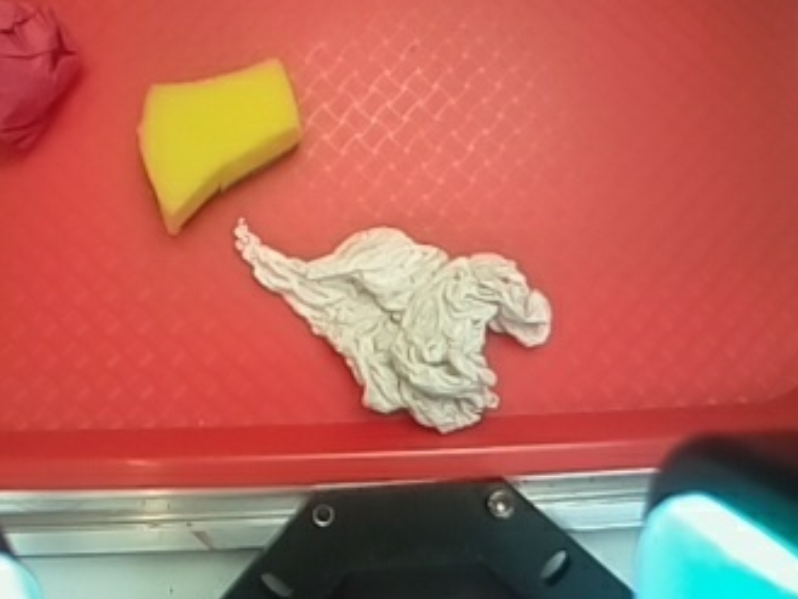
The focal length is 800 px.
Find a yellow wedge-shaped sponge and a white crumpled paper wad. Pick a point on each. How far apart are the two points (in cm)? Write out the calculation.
Yellow wedge-shaped sponge: at (214, 139), depth ≈ 26.3 cm
White crumpled paper wad: at (403, 316), depth ≈ 26.6 cm
Offset in the image plane ≈ 8.5 cm
Depth offset = 26.6 - 26.3 = 0.3 cm
Straight-line distance = √(offset in the image plane² + depth offset²) = √(8.5² + 0.3²) = 8.5 cm
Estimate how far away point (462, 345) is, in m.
0.258
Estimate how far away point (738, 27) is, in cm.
30.1
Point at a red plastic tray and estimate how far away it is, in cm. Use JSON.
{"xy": [704, 76], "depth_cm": 29.8}
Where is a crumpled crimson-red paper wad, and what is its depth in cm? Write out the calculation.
Position in the image: (8, 69)
Opposite edges: (9, 1), (9, 146)
Size in pixels = 146 - 1 = 145 px
Actual size ≈ 4.9 cm
Depth = focal length × actual size / size in pixels = 800 × 4.9 / 145 = 27.0 cm
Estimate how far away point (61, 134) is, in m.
0.293
